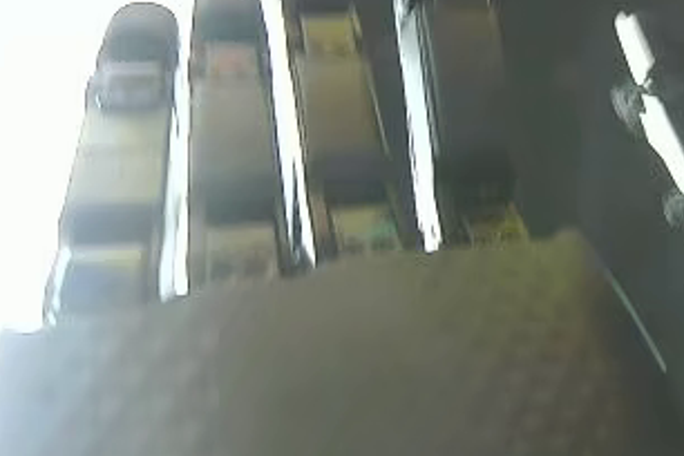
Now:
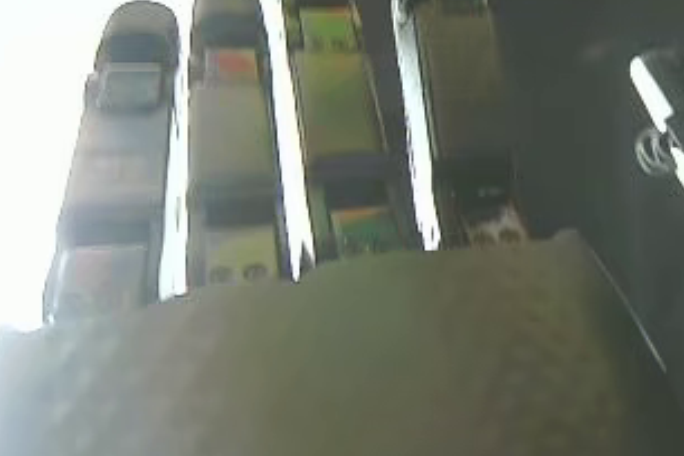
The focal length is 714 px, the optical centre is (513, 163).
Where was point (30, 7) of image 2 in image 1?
out of view
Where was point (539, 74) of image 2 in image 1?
[520, 61]
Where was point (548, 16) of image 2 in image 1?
[536, 8]
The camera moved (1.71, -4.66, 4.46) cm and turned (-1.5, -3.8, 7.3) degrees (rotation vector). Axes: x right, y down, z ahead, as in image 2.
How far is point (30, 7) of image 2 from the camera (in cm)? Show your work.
In image 1: out of view, so can't triangulate
Estimated depth ~ 37.2 cm
